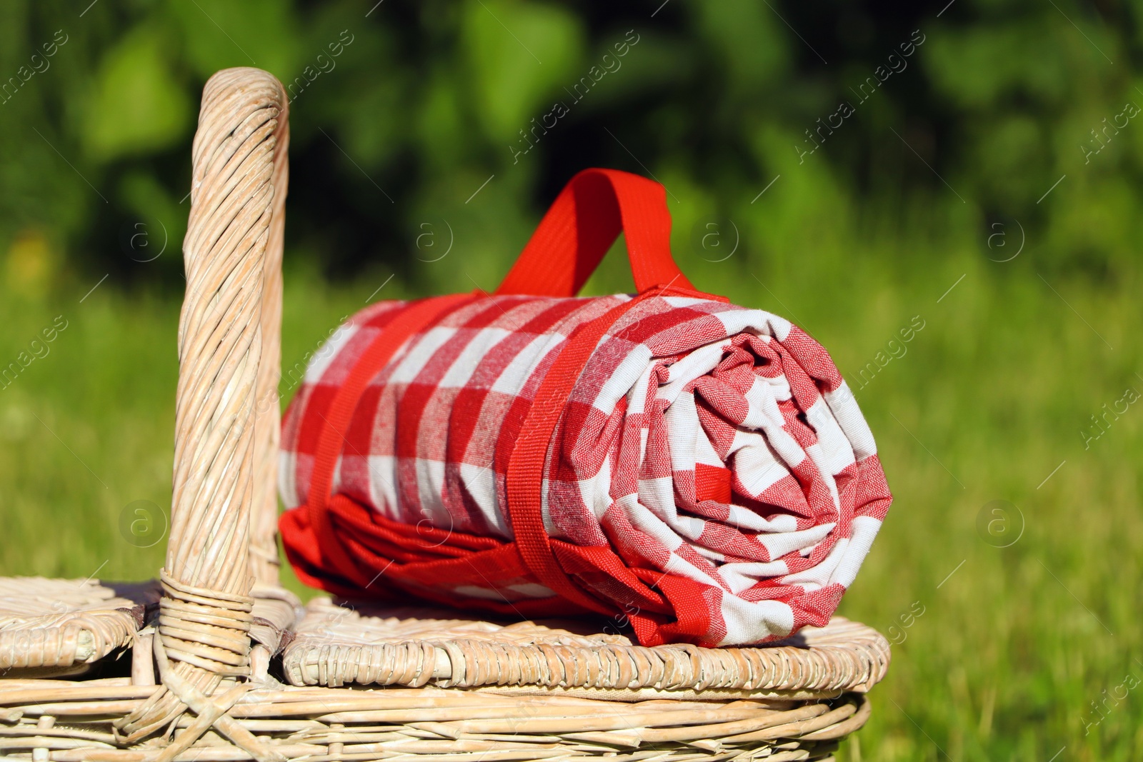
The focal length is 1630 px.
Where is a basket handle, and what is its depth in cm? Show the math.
Pixel: (224, 393)
Endpoints: (178, 713), (253, 73)
Size in the image = √((253 − 178)² + (713 − 73)²) = 644 px
Actual size ≈ 28.4 cm
Distance = focal length × actual size / size in the image = 1630 × 28.4 / 644 = 71.9 cm
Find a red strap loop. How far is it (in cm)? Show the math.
Pixel: (597, 233)
Endpoints: (496, 291), (666, 211)
Size in the image = √((666 − 496)² + (291 − 211)²) = 188 px
Actual size ≈ 10.5 cm
Distance = focal length × actual size / size in the image = 1630 × 10.5 / 188 = 91.0 cm
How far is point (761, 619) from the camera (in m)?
0.749
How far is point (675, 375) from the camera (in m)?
0.755
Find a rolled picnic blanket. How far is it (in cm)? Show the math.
Pixel: (586, 448)
Endpoints: (285, 425), (884, 475)
Size in the image = √((884 − 285)² + (475 − 425)²) = 601 px
Actual size ≈ 28.8 cm
Distance = focal length × actual size / size in the image = 1630 × 28.8 / 601 = 78.1 cm
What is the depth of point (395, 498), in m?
0.837
